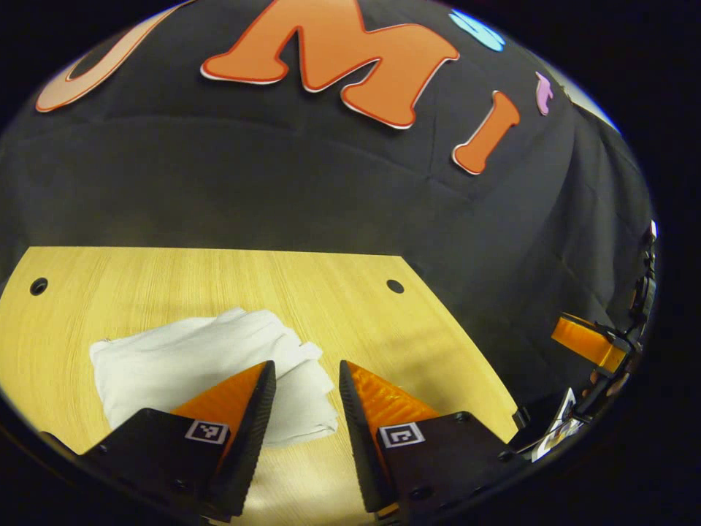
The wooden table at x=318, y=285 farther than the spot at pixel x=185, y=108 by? 33.0cm
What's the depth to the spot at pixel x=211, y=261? 44.4cm
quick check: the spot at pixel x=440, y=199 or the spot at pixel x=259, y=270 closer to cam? The spot at pixel x=259, y=270
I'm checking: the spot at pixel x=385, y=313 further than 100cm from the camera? No
